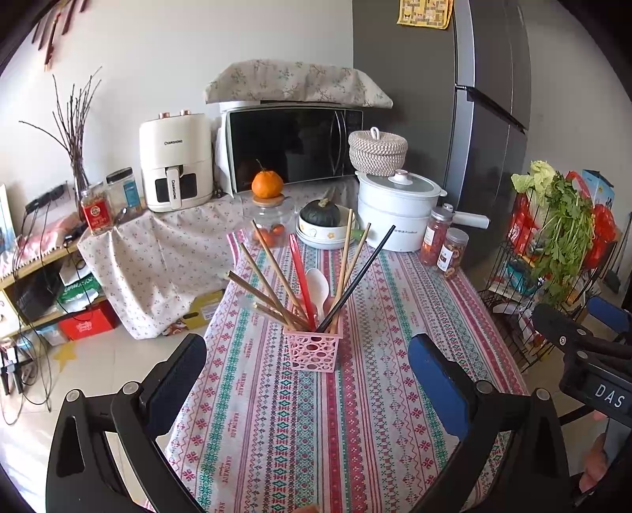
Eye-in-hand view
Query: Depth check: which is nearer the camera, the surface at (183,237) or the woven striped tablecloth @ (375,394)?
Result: the woven striped tablecloth @ (375,394)
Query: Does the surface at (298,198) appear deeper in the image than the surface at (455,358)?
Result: yep
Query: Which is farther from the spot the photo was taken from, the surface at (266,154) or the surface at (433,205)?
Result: the surface at (266,154)
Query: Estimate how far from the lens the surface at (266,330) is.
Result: 433mm
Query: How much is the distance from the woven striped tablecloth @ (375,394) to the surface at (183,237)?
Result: 688mm
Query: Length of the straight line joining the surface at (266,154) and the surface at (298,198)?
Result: 217mm
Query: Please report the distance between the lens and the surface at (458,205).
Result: 696mm
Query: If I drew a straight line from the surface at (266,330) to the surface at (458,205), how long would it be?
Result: 721mm
